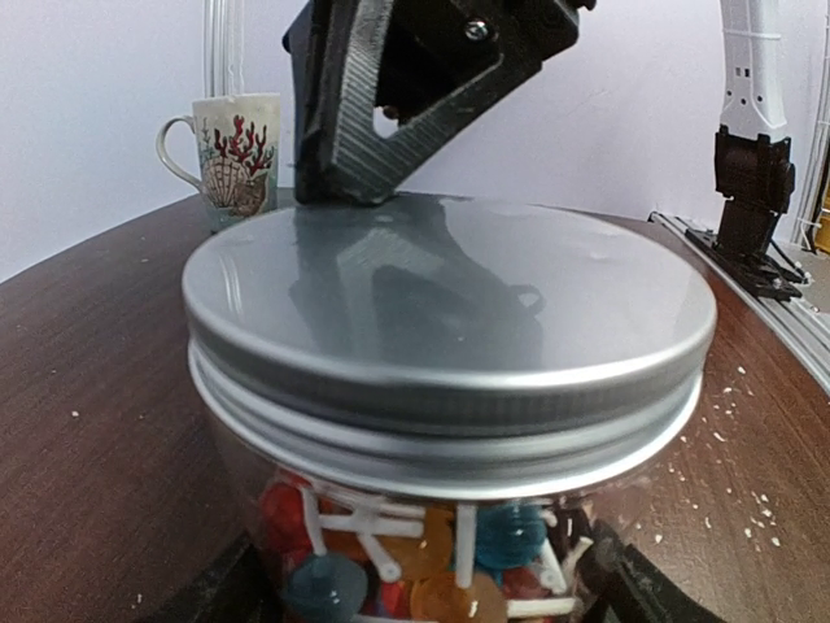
How far above or below the gripper's pointing line does the jar sit in the in-hand camera? Use mm. No need to be exact. Count down as positive. Answer: -65
